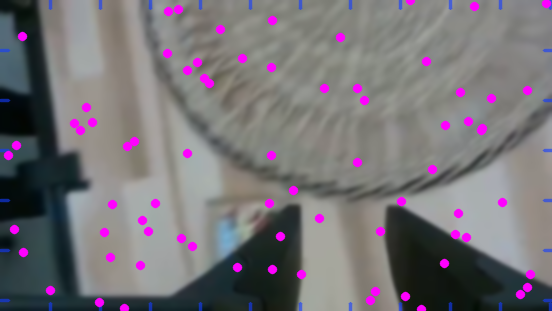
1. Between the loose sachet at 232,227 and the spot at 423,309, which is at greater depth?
the loose sachet at 232,227
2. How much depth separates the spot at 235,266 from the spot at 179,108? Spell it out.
two hundred forty-nine millimetres
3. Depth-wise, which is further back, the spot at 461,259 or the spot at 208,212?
the spot at 208,212
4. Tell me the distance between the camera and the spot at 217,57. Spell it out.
three hundred thirteen millimetres
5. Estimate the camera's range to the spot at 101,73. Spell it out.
three hundred thirty-six millimetres
